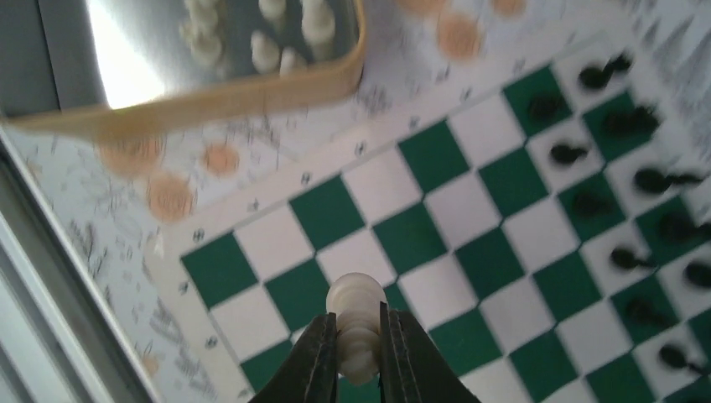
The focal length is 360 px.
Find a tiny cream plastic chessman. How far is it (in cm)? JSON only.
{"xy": [317, 21], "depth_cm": 21.2}
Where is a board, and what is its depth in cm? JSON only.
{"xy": [425, 205], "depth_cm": 22.1}
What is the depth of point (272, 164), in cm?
22.0
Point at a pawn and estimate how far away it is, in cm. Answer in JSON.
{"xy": [566, 154], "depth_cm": 21.9}
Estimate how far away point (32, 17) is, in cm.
19.6
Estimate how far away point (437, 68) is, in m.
0.221
